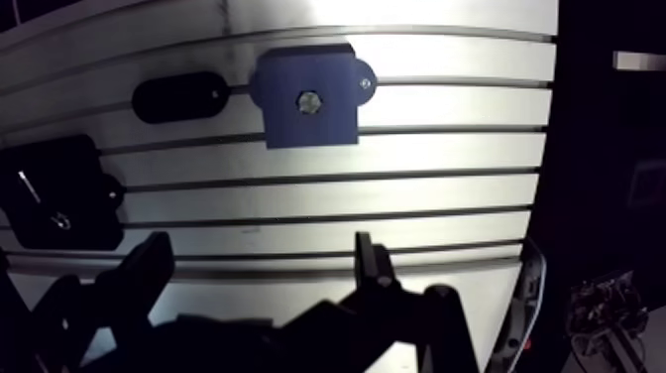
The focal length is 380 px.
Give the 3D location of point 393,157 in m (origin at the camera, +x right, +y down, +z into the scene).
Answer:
(0.066, -0.040, 0.384)

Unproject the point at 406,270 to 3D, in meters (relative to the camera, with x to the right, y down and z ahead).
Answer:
(0.095, 0.089, 0.451)

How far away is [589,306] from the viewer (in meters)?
1.65

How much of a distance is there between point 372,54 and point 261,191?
18.3 centimetres

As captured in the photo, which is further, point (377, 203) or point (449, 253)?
point (449, 253)

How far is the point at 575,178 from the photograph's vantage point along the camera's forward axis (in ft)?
4.76

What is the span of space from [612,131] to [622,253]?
80.6cm

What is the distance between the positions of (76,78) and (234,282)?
30.8 cm

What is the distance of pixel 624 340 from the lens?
1498 millimetres

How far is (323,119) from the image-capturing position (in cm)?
29.3

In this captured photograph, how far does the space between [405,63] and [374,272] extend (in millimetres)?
261

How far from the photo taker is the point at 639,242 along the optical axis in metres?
1.64

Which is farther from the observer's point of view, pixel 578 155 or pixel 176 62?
pixel 578 155

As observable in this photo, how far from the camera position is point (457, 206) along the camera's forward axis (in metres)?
0.41

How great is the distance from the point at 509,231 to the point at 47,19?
0.60 meters

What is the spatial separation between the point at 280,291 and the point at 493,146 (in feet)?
0.98

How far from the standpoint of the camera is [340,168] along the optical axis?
391mm

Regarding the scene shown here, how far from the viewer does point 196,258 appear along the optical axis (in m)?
0.45

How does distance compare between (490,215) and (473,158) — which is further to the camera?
(490,215)

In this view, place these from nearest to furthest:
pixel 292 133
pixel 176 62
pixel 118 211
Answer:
pixel 292 133 < pixel 176 62 < pixel 118 211

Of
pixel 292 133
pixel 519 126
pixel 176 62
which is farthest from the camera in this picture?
pixel 519 126

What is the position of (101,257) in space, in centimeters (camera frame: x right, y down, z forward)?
(-31.6, 8.4, 45.5)

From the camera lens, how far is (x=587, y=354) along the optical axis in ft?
5.20
